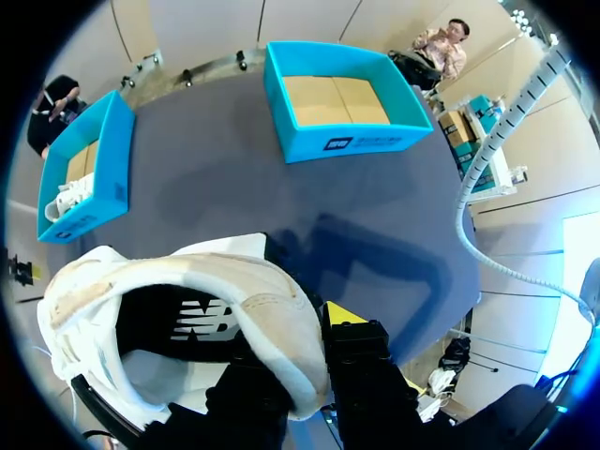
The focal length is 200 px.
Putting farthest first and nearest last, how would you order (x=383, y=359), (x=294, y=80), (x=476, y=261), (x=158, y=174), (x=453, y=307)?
(x=476, y=261) > (x=453, y=307) > (x=294, y=80) > (x=158, y=174) > (x=383, y=359)

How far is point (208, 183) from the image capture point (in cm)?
37.9

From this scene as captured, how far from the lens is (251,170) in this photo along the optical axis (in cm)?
40.7

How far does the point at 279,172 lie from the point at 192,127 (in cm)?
26.1

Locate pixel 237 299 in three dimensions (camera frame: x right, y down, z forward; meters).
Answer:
(-0.031, 0.028, 0.073)

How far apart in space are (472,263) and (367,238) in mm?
539

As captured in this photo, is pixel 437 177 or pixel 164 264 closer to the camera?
pixel 164 264

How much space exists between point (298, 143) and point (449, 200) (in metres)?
0.560

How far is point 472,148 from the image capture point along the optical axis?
1.090m

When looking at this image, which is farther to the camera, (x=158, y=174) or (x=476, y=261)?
(x=476, y=261)

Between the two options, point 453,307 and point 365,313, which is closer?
point 365,313

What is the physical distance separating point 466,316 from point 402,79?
7.662 ft

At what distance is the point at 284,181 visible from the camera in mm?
425

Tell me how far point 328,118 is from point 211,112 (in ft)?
1.021

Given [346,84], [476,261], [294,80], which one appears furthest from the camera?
[476,261]

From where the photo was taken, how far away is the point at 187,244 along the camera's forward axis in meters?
0.357

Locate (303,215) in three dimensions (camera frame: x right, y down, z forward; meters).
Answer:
(-0.021, -0.033, 0.428)

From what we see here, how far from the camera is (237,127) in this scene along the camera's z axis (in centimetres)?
40.6

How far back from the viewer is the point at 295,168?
0.434m

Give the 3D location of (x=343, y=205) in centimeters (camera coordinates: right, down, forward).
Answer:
(7.2, -5.8, 45.6)

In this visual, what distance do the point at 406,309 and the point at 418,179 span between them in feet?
1.279

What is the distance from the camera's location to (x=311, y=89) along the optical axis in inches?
18.23

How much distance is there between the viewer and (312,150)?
393 millimetres
